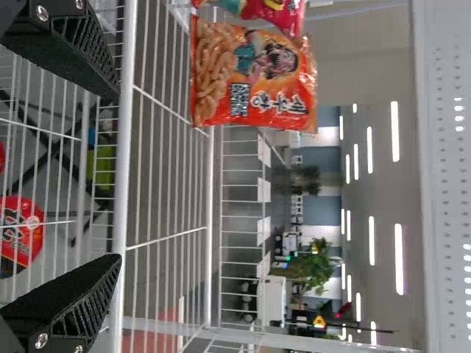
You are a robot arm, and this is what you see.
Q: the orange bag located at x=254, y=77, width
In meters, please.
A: 0.199 m
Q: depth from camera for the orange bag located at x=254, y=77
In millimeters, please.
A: 449 mm
